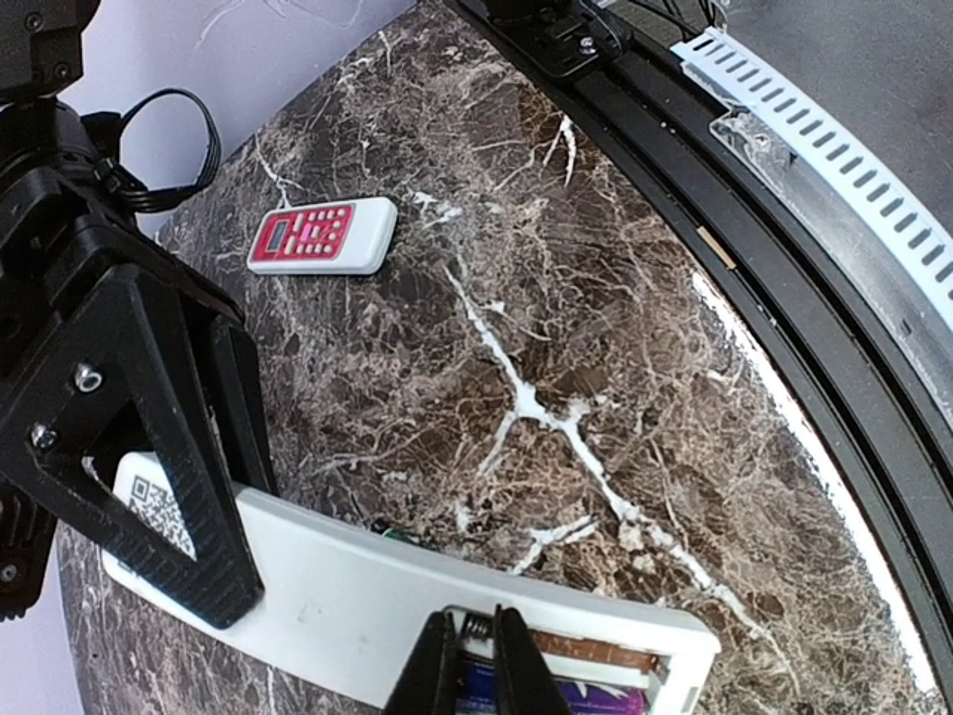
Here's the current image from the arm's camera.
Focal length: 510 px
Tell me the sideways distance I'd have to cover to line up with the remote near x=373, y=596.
left by 2.1 centimetres
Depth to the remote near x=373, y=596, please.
roughly 9.5 centimetres
